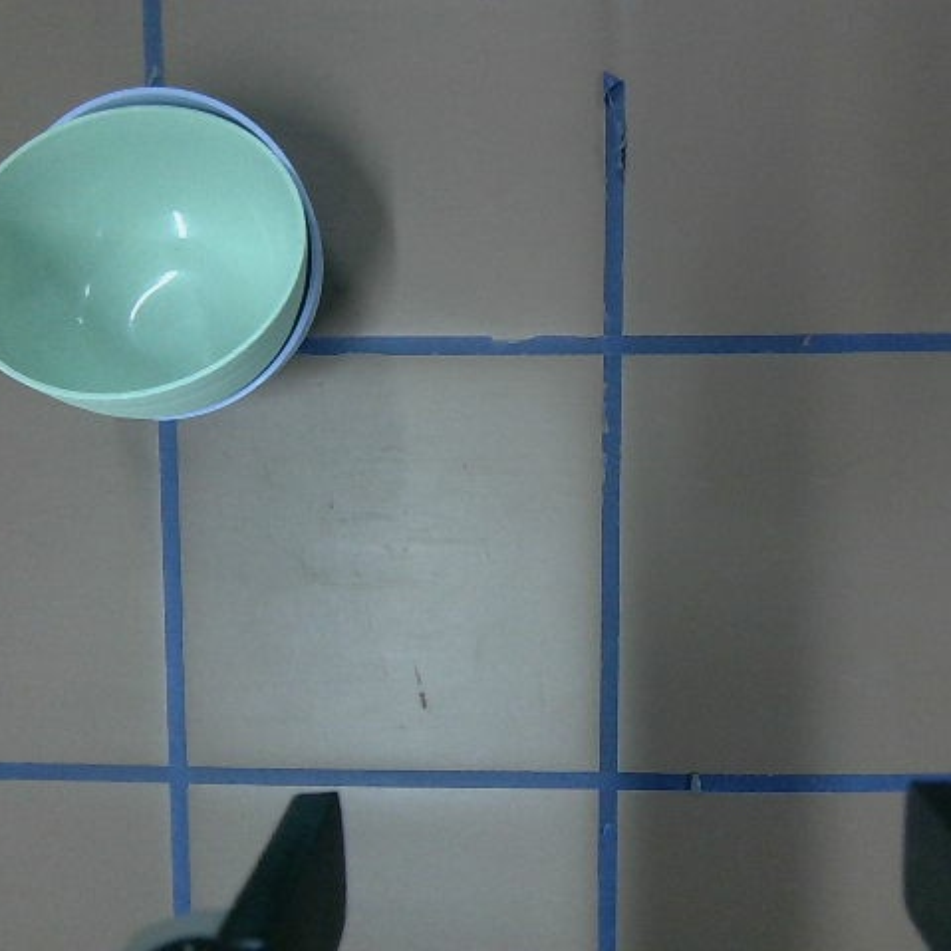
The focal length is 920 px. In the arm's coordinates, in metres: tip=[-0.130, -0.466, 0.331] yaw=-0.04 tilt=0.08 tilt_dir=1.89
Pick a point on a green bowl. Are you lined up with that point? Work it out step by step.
Green bowl: pixel (128, 265)
Where the gripper would land: (590, 558)
Error right in the image ≈ -0.235 m
Error up in the image ≈ 0.158 m
Image right, in the arm's axes = (cos(yaw), sin(yaw)) = (cos(-0.04), sin(-0.04)) = (0.999, -0.040)
Image up, in the arm's axes = (-sin(yaw), cos(yaw)) = (0.040, 0.999)
Move = error right · image right + error up · image up = -0.235 · (0.999, -0.040) + 0.158 · (0.040, 0.999) = (-0.228, 0.167) m
Goal = tip + move = (-0.130, -0.466) + (-0.228, 0.167) = (-0.358, -0.299) m
Distance to move = √((-0.228)² + 0.167²) = 0.283 m
Lined up (within 0.02 m)? 0.283 ≥ 0.02, so no
